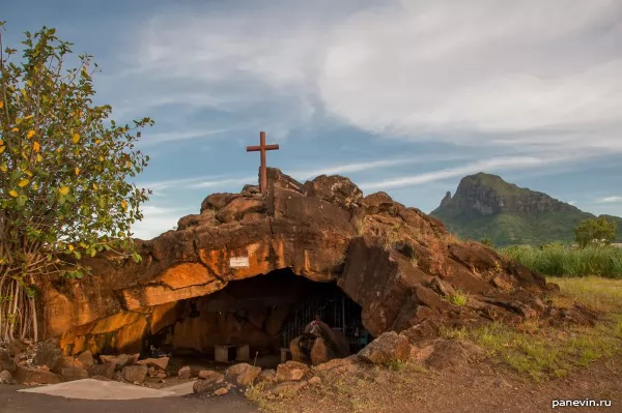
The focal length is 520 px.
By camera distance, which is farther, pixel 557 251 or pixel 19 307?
pixel 557 251

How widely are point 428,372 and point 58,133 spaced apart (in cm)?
888

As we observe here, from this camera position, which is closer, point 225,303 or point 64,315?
point 64,315

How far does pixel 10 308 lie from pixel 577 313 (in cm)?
1224

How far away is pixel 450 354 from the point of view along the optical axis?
834 centimetres

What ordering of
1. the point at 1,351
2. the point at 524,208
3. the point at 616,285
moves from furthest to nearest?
1. the point at 524,208
2. the point at 616,285
3. the point at 1,351

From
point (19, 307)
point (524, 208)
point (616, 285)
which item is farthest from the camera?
point (524, 208)

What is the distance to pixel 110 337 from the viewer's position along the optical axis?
49.9ft

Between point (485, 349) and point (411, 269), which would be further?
point (411, 269)

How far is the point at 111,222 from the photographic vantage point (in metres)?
12.0

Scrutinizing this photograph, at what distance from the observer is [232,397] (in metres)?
7.84

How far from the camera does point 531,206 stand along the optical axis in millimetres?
78688

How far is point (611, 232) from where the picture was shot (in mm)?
41969

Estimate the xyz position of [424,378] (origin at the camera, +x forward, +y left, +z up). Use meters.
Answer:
(7.81, -1.69, -2.57)

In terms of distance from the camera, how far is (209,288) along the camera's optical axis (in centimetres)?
1380

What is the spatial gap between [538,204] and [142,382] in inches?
2989

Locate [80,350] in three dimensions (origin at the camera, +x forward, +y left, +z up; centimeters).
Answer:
(1401, 618, -386)

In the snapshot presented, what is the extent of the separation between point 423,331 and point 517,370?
1775mm

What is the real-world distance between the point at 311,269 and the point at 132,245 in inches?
172

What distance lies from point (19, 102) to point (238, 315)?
35.0ft

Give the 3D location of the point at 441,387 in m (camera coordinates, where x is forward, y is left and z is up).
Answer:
(7.52, -1.87, -2.61)

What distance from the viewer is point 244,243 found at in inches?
520

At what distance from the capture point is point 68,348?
13609 mm
